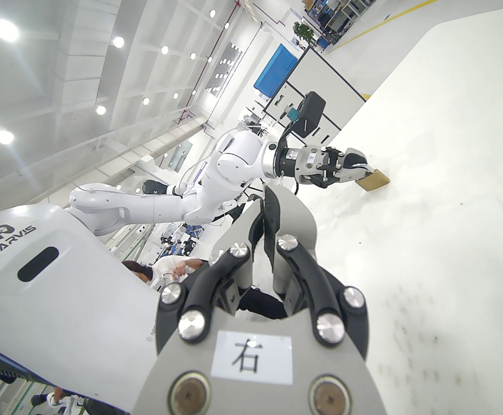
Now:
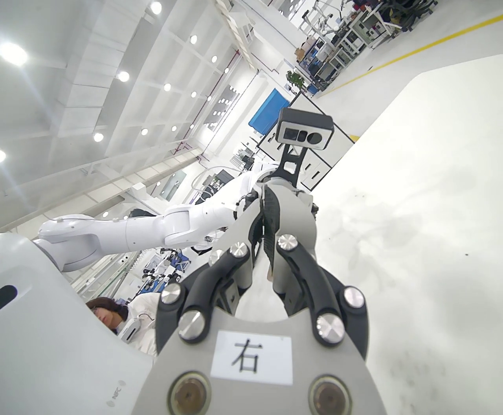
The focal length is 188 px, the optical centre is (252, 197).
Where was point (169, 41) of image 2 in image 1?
out of view
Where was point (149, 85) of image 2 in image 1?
[145, 49]
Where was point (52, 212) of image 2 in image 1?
[66, 188]
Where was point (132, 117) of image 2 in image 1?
[131, 86]
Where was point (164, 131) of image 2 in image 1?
[165, 99]
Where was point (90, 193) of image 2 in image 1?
[101, 168]
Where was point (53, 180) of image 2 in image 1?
[63, 158]
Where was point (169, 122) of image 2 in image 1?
[170, 89]
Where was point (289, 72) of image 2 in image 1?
[296, 23]
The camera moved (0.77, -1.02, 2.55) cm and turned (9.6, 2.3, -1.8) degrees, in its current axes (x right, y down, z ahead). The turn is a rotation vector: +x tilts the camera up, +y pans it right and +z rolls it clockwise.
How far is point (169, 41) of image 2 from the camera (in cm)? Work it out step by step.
Match in image 1: out of view, so can't triangulate
Estimated depth: about 373.0 cm
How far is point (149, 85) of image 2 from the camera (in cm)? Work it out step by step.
Match in image 1: (145, 49)
Lens distortion: too large to triangulate
Estimated depth: about 400.3 cm
